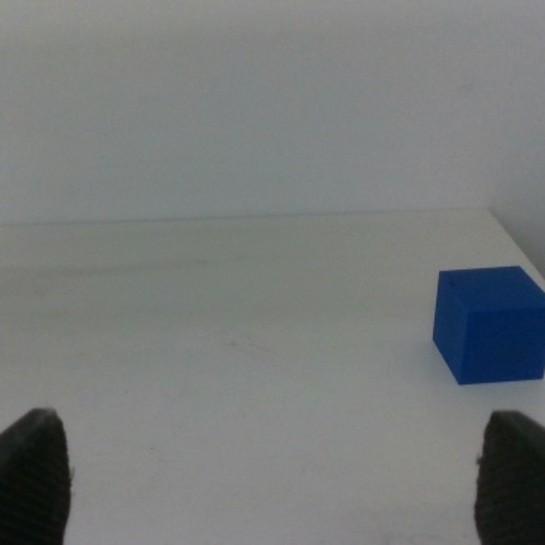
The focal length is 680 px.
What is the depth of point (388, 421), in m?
0.37
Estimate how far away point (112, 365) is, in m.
0.44
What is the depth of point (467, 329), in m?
0.38
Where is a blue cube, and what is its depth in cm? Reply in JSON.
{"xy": [492, 308], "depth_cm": 37.6}
